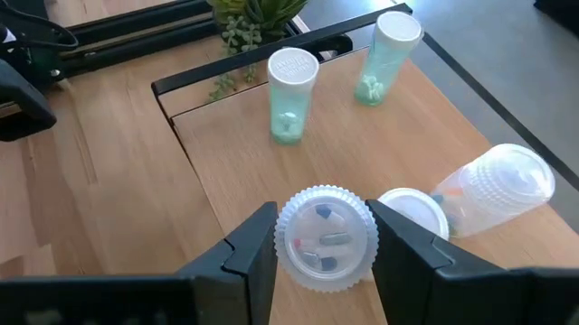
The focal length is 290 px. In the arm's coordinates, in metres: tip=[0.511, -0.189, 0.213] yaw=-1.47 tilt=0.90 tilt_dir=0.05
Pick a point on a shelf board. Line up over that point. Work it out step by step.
Shelf board: at (363, 143)
Going straight down, the gripper lands at: (324, 212)
Gap right in the image ~ 0.040 m
Gap up in the image ~ 0.077 m
Image right, in the arm's axes = (cos(yaw), sin(yaw)) = (cos(-1.47), sin(-1.47)) = (0.101, -0.995)
Image up, in the arm's axes = (-sin(yaw), cos(yaw)) = (0.995, 0.101)
Move = gap right * image right + gap up * image up = 0.040 * (0.101, -0.995) + 0.077 * (0.995, 0.101) = (0.081, -0.032) m
New position = tip + move = (0.511, -0.189) + (0.081, -0.032) = (0.592, -0.221) m
Length of the move = sqrt(0.081**2 + (-0.032)**2) = 0.087 m
Lined up already (within 0.02 m)? 0.087 >= 0.02, so no
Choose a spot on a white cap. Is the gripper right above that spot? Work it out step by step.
White cap: at (412, 209)
Going straight down, the gripper lands at: (324, 212)
Gap right in the image ~ 0.049 m
Gap up in the image ~ 0.014 m
Image right, in the arm's axes = (cos(yaw), sin(yaw)) = (cos(-1.47), sin(-1.47)) = (0.101, -0.995)
Image up, in the arm's axes = (-sin(yaw), cos(yaw)) = (0.995, 0.101)
Move = gap right * image right + gap up * image up = 0.049 * (0.101, -0.995) + 0.014 * (0.995, 0.101) = (0.019, -0.047) m
New position = tip + move = (0.511, -0.189) + (0.019, -0.047) = (0.530, -0.236) m
Length of the move = sqrt(0.019**2 + (-0.047)**2) = 0.051 m
Lined up (within 0.02 m)? 0.051 >= 0.02, so no
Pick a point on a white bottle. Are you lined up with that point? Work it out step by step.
White bottle: at (493, 184)
Going straight down, the gripper lands at: (324, 212)
Gap right in the image ~ 0.081 m
Gap up in the image ~ 0.020 m
Image right, in the arm's axes = (cos(yaw), sin(yaw)) = (cos(-1.47), sin(-1.47)) = (0.101, -0.995)
Image up, in the arm's axes = (-sin(yaw), cos(yaw)) = (0.995, 0.101)
Move = gap right * image right + gap up * image up = 0.081 * (0.101, -0.995) + 0.020 * (0.995, 0.101) = (0.028, -0.079) m
New position = tip + move = (0.511, -0.189) + (0.028, -0.079) = (0.539, -0.268) m
Length of the move = sqrt(0.028**2 + (-0.079)**2) = 0.084 m
Lined up (within 0.02 m)? 0.084 >= 0.02, so no
